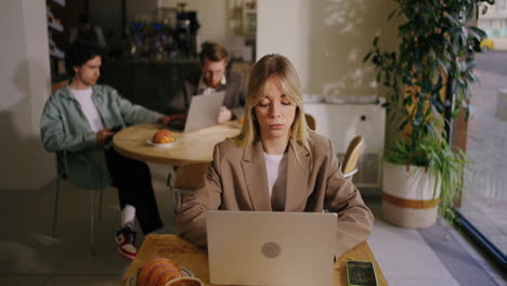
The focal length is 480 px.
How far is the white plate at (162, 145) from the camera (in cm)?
254.9
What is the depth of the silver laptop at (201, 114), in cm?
288.5
